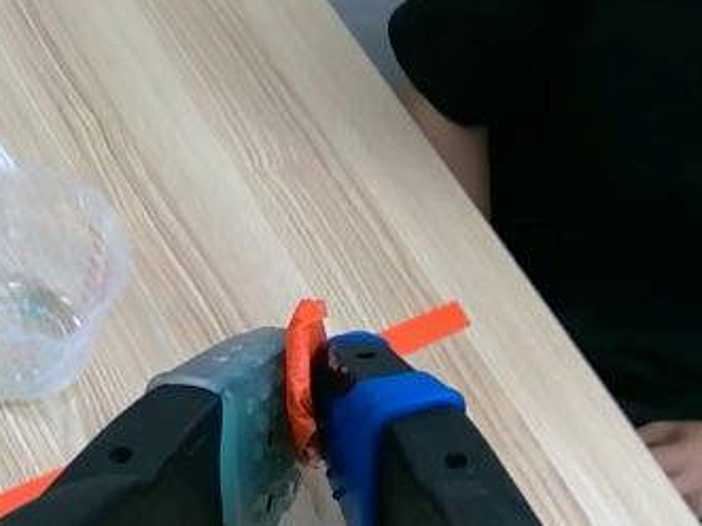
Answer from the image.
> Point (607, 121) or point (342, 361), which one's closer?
point (342, 361)
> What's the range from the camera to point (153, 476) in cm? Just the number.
8.4
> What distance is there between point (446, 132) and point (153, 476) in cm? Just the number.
59.1
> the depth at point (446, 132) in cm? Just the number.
65.5
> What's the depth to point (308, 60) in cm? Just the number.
62.1
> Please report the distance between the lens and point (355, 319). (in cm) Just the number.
51.2
